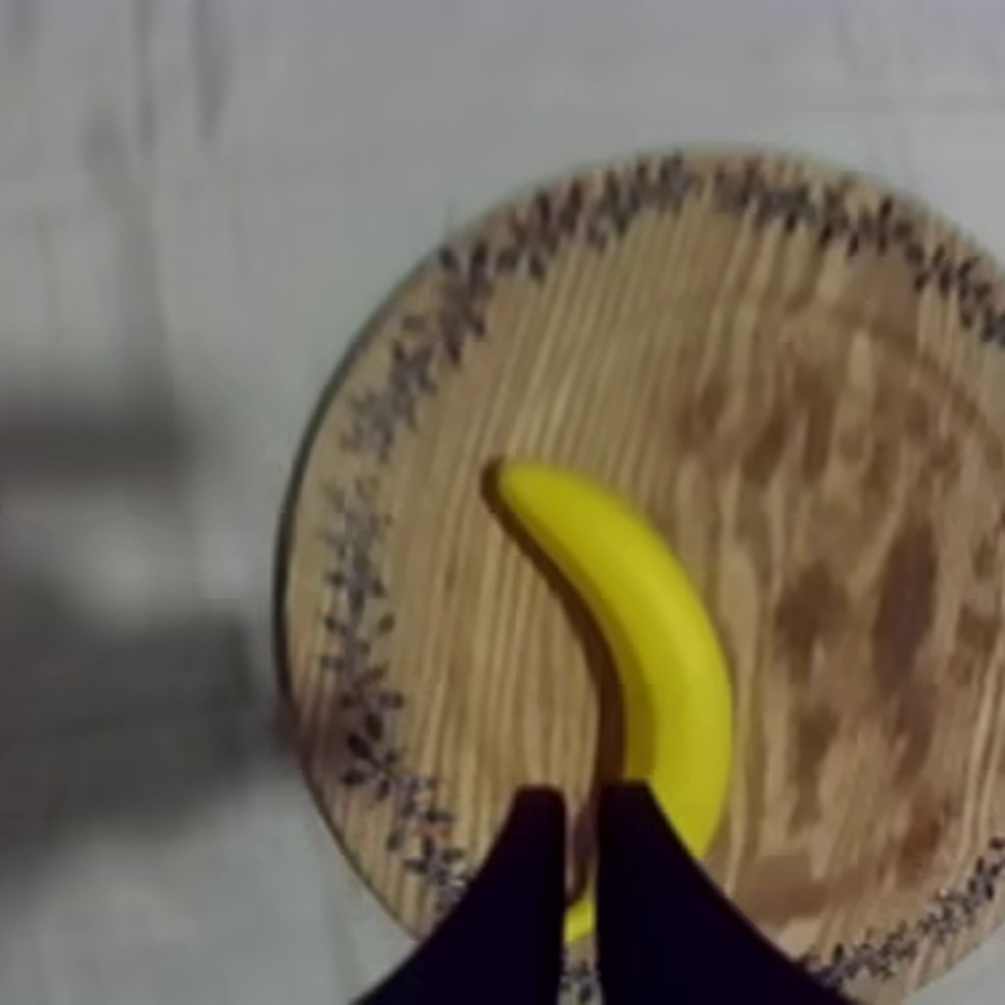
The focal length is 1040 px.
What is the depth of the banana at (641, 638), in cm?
36.9
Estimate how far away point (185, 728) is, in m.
0.33
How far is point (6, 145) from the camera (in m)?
0.33
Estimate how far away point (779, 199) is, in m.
0.38
